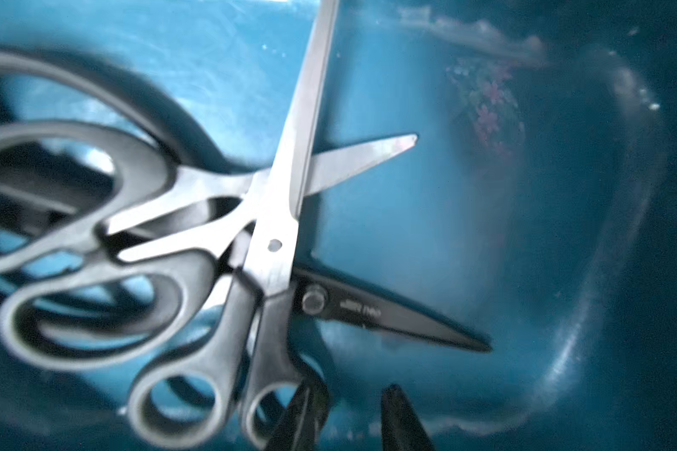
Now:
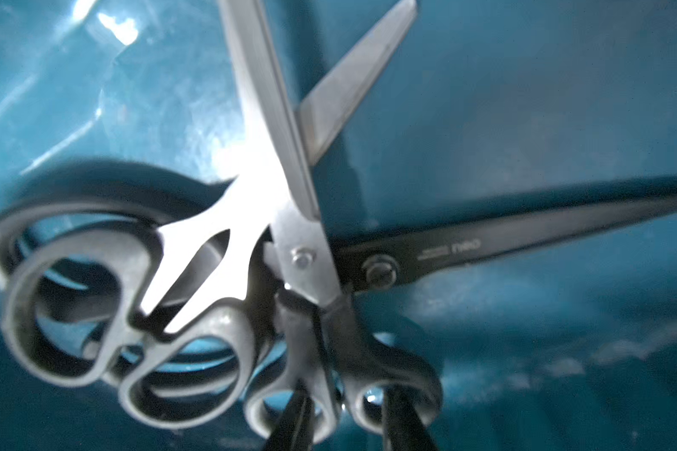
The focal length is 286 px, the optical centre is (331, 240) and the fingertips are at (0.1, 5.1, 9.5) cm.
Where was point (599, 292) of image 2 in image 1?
[421, 380]
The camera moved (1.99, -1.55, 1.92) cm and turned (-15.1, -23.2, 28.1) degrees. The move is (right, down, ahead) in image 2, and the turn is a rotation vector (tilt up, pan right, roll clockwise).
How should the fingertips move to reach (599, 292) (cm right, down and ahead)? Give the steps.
Match in image 1: (421, 380)
Lens distortion: small, but non-square pixels can throw off triangulation
Estimated depth ≈ 8.2 cm
Right of the camera = (x - centre x) × depth / focal length = (599 - 331) × 8.2 / 286 = 7.7 cm
Down from the camera = (y - centre y) × depth / focal length = (292 - 240) × 8.2 / 286 = 1.5 cm
From the fingertips = (right, down, depth) - fingertips = (7.7, 1.5, 8.2) - (0.1, 5.1, 9.5) = (7.6, -3.6, -1.3) cm
Between the fingers? no
